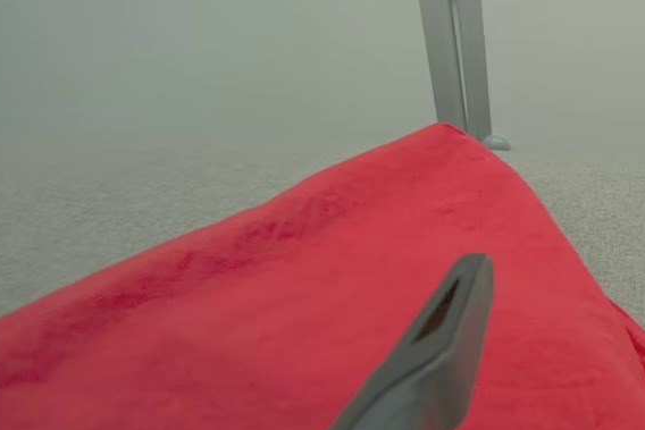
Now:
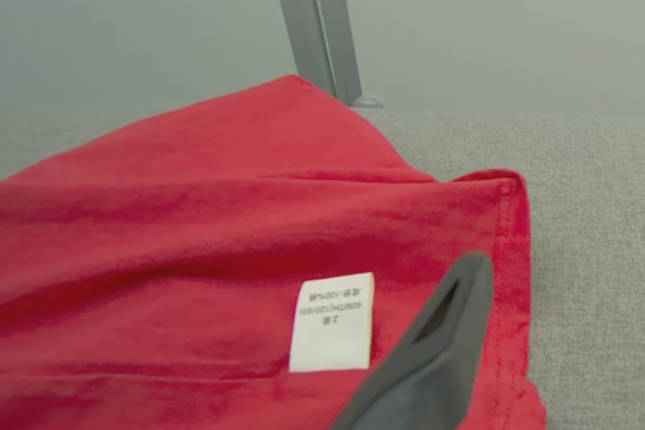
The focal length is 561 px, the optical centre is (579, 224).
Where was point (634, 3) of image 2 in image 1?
out of view
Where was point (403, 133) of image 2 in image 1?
[555, 178]
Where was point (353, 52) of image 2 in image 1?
[485, 93]
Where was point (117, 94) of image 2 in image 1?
[276, 127]
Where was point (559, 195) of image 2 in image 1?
out of view
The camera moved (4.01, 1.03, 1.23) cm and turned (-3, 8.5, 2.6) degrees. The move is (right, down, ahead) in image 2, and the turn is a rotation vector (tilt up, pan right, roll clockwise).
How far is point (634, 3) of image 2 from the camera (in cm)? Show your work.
Match in image 1: out of view, so can't triangulate
Estimated depth ≈ 68.1 cm
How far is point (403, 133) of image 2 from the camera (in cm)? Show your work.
Match in image 1: (555, 178)
Lens distortion: small
Without the rotation = (555, 178) rotated by (3, -8.5, -2.6) degrees = (467, 150)
Shift in x = 467 - 403 = 64 px
Pixels from centre = 467 - 579 = -112 px
Depth = (focal length · move right - pixels from centre · move ahead) / shift = (561 · 4.01 - (-112) · 1.23) / 64 = (2249.61 - (-137.76)) / 64 = 2387.37 / 64 = 37.3 cm
